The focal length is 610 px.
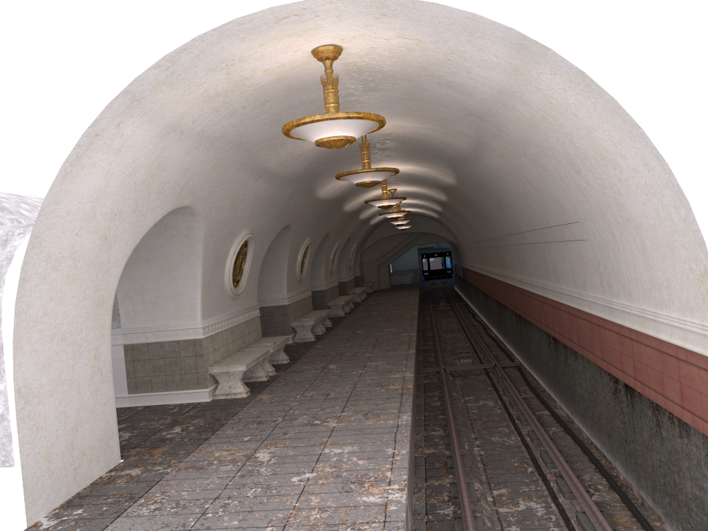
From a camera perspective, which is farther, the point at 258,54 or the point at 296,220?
the point at 296,220

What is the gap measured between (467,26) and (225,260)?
6501 mm

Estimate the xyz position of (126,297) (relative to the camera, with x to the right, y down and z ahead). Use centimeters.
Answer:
(-352, 50, 950)

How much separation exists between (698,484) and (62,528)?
17.9 feet

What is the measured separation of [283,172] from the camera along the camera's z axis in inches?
410

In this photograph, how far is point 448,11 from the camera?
186 inches

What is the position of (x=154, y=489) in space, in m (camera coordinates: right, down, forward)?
(-1.86, 2.10, 5.73)

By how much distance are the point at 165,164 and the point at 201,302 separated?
329 cm

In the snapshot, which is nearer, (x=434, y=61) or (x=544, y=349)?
(x=434, y=61)

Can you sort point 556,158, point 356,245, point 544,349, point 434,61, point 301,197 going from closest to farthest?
point 434,61, point 556,158, point 544,349, point 301,197, point 356,245

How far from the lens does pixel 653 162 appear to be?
469 cm

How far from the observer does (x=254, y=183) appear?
9663mm

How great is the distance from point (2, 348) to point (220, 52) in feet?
13.9

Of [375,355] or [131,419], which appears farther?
[375,355]

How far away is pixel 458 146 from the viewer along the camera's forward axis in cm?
1000

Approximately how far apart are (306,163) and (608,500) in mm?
7028

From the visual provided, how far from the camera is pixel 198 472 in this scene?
20.0ft

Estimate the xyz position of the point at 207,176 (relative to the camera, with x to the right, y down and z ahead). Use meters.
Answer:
(-1.88, -1.14, 7.86)

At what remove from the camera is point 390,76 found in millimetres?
6843

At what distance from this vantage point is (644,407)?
667 centimetres

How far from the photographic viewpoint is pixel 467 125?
827 centimetres

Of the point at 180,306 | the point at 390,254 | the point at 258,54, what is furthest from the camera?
the point at 390,254

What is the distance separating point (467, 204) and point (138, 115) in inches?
484
